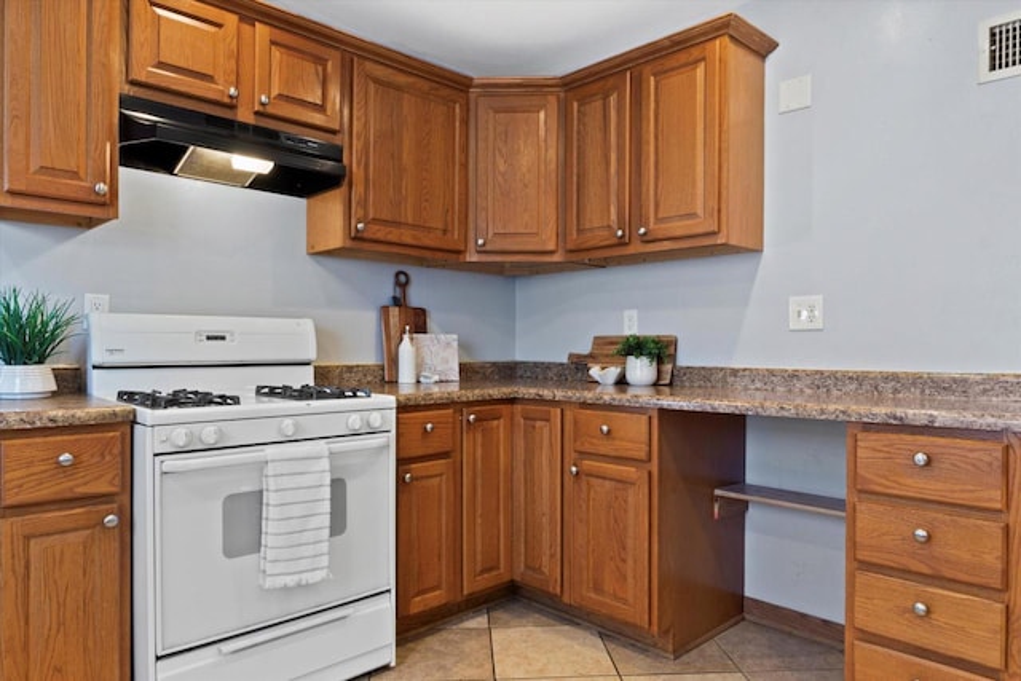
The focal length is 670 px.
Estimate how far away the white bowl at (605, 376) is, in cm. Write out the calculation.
Endpoints: (588, 373), (622, 373)
Actual size ~ 13.8 cm
Size in pixels = 622 - 588 = 34 px
Depth = focal length * actual size / size in pixels = 670 * 13.8 / 34 = 271.9 cm
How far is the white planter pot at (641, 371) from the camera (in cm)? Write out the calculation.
Endpoints: (624, 371), (658, 371)
Actual size ~ 13.2 cm
Size in pixels = 658 - 624 = 34 px
Depth = focal length * actual size / size in pixels = 670 * 13.2 / 34 = 260.1 cm
